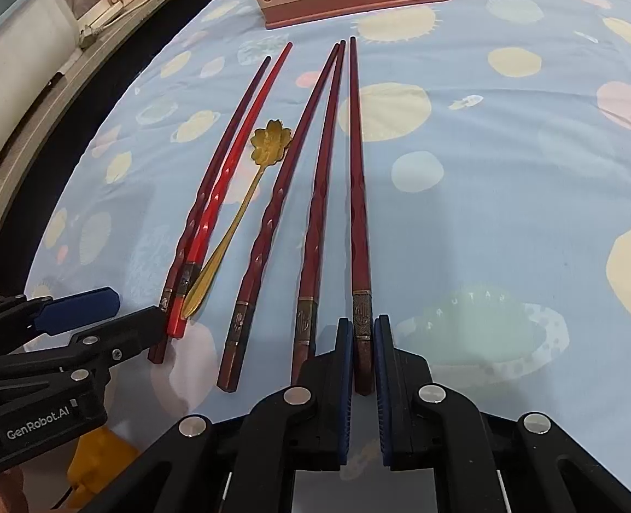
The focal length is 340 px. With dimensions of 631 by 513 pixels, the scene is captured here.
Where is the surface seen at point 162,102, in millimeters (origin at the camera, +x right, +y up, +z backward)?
(-158, 150, -290)

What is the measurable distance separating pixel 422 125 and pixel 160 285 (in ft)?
0.56

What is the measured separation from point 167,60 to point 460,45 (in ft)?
1.15

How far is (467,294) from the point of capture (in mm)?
120

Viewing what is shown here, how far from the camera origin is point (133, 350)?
136 millimetres

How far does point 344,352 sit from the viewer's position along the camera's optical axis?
0.10m

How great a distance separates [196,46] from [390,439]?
1.409ft

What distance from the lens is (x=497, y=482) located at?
0.04 metres

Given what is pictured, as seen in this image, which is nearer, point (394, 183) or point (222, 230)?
point (394, 183)

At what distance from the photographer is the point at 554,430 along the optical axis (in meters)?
0.05

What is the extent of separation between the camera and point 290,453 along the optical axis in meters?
0.06

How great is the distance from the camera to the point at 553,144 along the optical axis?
0.422 ft

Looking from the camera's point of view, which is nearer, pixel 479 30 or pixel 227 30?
pixel 479 30

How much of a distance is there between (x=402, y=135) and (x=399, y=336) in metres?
0.10

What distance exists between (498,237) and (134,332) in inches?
6.43

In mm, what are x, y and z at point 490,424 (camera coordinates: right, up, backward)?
(40, -41, -65)

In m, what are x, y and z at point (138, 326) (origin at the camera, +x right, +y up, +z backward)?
(-0.084, -0.032, -0.141)

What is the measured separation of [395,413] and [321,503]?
0.07 meters

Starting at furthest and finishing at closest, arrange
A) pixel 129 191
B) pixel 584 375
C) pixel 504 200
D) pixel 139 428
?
pixel 129 191 > pixel 139 428 > pixel 504 200 > pixel 584 375

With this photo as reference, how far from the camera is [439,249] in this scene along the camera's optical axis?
131 millimetres

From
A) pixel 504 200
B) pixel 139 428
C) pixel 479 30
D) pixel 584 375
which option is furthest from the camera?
pixel 479 30

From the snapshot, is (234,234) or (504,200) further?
(234,234)

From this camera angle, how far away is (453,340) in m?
0.12
